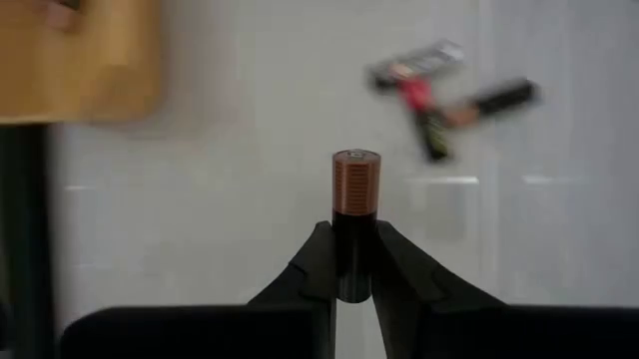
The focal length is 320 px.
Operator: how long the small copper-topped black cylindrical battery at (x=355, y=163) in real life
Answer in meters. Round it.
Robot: about 0.05 m
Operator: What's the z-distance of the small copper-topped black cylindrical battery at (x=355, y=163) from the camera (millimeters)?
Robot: about 89 mm
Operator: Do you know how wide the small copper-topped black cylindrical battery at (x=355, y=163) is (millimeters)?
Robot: about 13 mm
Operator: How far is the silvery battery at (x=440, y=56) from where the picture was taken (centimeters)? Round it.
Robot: about 17 cm
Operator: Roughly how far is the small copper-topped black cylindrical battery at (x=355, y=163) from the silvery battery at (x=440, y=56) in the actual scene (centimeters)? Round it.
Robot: about 12 cm
